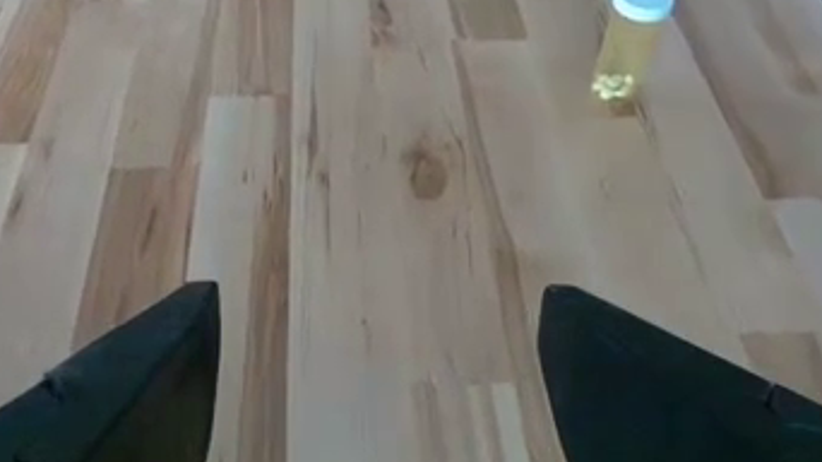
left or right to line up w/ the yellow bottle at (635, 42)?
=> Right.
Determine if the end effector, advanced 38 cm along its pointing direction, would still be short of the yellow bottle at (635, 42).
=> No.
